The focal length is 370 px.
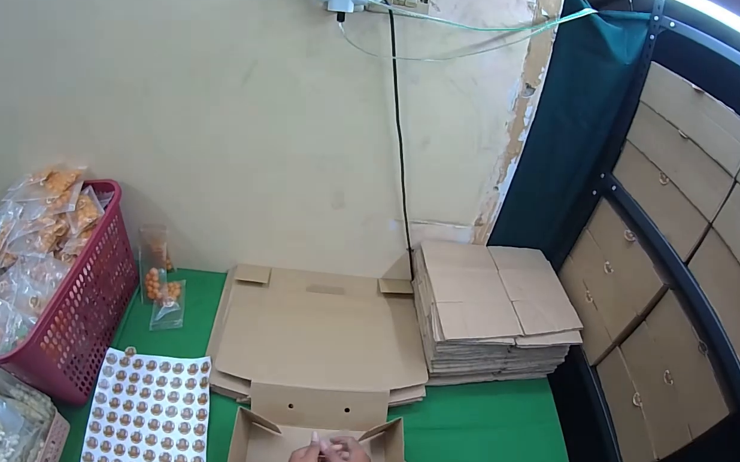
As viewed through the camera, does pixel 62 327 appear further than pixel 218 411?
No

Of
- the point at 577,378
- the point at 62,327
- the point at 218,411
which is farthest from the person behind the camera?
the point at 577,378

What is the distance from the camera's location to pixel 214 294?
3.047 ft

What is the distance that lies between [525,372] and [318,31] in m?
0.934

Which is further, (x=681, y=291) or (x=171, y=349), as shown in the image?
(x=171, y=349)

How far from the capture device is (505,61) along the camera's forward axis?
664 mm

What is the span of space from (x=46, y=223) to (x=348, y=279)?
820mm

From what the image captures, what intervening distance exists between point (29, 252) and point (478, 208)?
112.1cm

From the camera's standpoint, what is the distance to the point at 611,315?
2.359ft

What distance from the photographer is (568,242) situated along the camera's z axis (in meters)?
0.918

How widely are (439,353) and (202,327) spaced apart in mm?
588

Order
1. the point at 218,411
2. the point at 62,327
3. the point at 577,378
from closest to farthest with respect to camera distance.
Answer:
the point at 62,327, the point at 218,411, the point at 577,378

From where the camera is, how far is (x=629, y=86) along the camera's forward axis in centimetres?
61.7

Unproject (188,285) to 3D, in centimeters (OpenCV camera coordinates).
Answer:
(-50.5, 14.8, 93.3)

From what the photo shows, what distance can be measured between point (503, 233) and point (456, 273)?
0.194 m

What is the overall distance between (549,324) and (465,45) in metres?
0.652

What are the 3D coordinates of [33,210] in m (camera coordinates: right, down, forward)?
(-0.820, -0.067, 0.620)

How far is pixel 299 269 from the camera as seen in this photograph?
3.293 feet

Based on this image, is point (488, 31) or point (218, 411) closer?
point (488, 31)

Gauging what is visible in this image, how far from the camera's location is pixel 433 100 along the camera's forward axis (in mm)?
723

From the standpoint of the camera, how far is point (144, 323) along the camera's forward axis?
828mm

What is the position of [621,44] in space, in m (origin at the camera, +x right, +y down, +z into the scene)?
(0.545, -0.401, 0.570)

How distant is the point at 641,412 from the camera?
0.577 m
